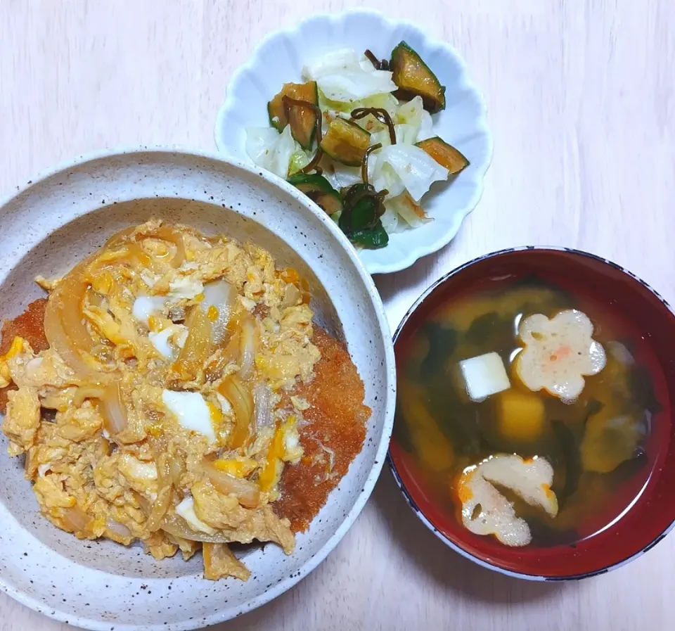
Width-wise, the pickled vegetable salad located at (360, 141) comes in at 3 inches.
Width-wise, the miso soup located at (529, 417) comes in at 4 inches.
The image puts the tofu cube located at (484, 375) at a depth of 13 inches.
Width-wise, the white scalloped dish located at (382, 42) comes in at 4 inches.
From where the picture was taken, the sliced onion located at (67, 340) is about 12 inches away.
